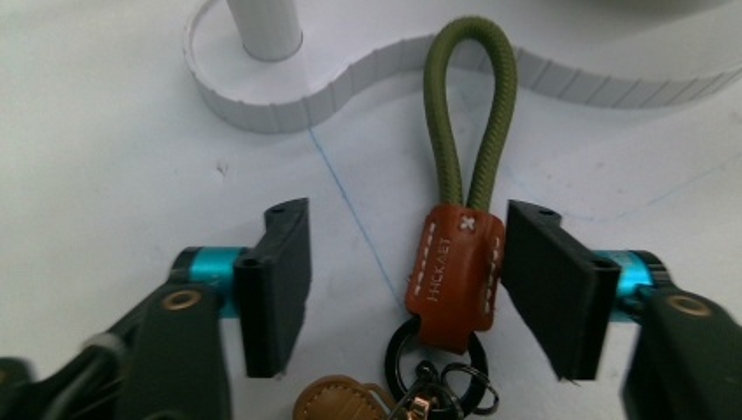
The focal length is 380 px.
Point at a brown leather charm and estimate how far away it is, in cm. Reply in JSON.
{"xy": [452, 287], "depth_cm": 10.1}
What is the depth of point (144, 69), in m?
0.137
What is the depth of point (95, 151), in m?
0.125
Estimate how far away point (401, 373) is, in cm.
10.3
